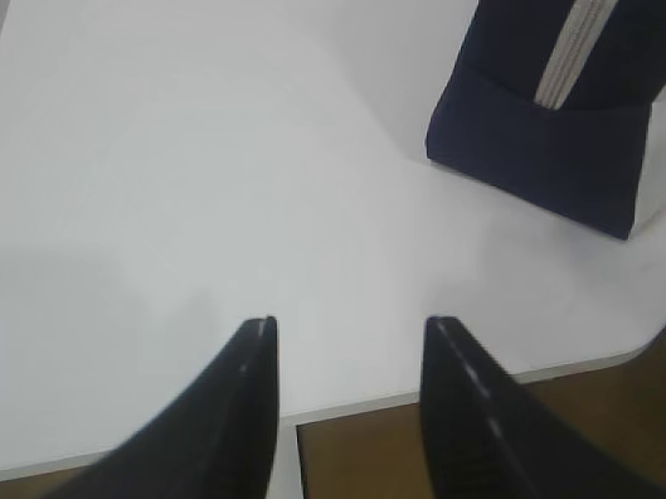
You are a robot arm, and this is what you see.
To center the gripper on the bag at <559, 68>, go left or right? right
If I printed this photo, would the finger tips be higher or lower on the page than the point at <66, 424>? Higher.
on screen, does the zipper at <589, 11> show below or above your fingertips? Above.
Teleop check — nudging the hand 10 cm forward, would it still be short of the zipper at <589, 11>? Yes.
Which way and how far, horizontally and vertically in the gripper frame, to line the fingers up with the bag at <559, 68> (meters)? 0.108 to the right, 0.021 up
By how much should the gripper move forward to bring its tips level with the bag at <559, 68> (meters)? 0.218
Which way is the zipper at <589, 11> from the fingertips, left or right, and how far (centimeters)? 11.2 to the right
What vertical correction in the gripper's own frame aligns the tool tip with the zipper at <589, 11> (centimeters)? 5.0 up
